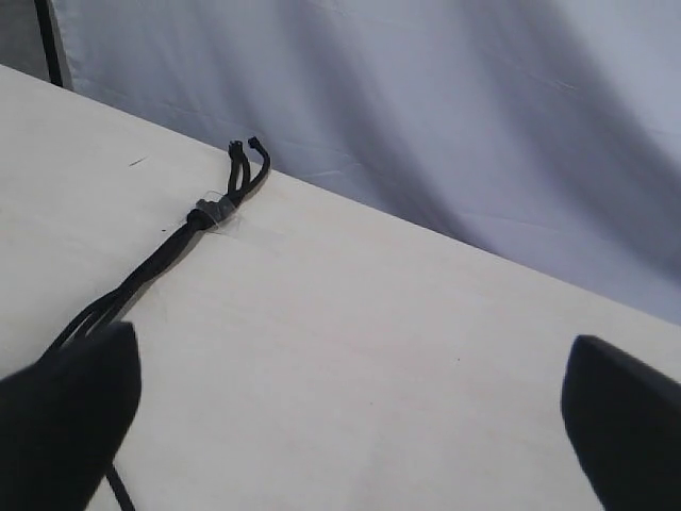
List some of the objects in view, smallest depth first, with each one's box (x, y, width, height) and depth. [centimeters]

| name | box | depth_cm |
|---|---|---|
| black cord | [40, 137, 230, 374] | 50.5 |
| white curtain | [54, 0, 627, 323] | 79.3 |

